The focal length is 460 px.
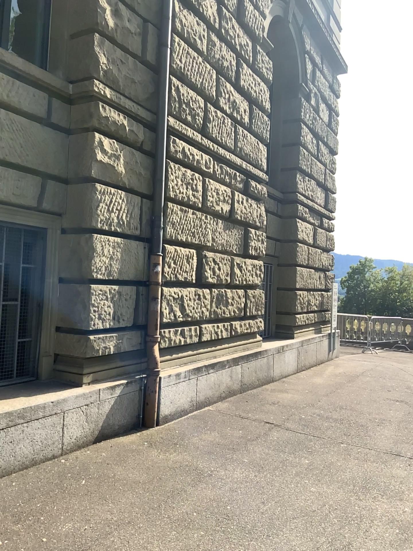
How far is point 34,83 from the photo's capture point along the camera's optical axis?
4352 mm

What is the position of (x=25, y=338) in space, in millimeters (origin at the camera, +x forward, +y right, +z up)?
(4508, -1762, -670)

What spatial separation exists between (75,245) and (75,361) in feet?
3.83

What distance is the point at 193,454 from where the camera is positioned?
4.34m

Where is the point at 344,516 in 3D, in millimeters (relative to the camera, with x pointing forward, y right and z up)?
(3316, 998, -1780)

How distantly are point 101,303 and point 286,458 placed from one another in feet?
7.83

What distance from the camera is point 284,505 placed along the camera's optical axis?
3.49 metres

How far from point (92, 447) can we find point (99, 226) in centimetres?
217

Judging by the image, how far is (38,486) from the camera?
11.3 ft

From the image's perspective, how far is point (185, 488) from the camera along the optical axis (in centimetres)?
363

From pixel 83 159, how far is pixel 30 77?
881mm

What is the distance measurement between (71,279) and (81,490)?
78.9 inches

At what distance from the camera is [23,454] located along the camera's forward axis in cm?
378

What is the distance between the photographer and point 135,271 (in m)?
5.00

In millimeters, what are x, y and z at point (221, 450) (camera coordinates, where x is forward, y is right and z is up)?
(4516, 156, -1769)

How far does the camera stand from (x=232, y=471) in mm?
4051

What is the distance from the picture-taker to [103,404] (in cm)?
453
